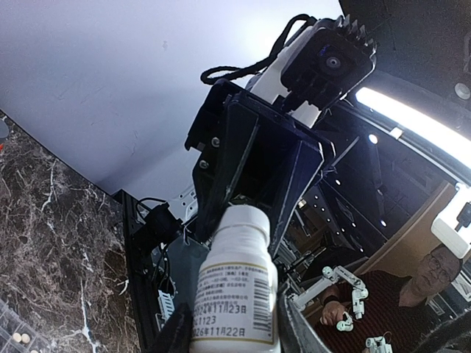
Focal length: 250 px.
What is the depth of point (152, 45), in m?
0.56
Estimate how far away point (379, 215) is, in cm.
414.3
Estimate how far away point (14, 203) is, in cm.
33.2
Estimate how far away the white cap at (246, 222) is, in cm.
11.5
